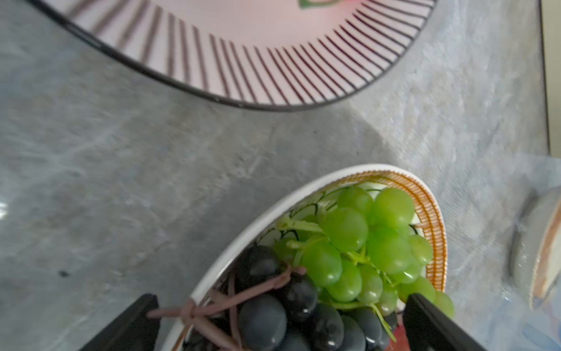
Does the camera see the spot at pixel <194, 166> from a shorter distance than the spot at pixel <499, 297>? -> Yes
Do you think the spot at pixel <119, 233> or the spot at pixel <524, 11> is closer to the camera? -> Closer: the spot at pixel <119, 233>
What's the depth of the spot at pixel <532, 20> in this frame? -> Estimated at 26.5 cm.
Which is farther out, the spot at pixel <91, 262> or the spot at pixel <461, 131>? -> It would be the spot at pixel <461, 131>.
